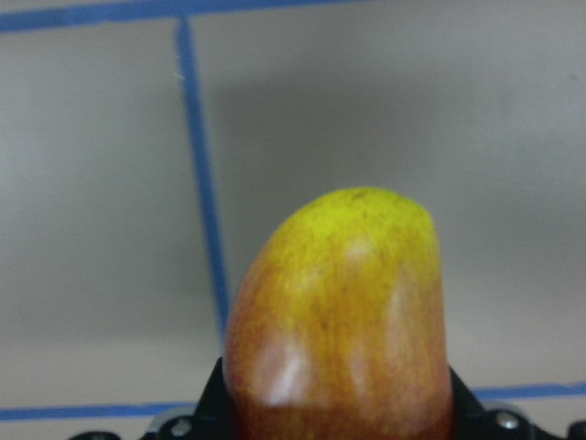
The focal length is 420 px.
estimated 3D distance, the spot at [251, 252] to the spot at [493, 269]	15.2 centimeters
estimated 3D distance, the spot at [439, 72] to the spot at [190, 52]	13.9 centimeters
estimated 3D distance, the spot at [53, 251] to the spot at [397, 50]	23.7 centimeters
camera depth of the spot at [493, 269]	26.7 centimeters
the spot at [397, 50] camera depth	23.4 centimeters
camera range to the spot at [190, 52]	23.6 centimeters
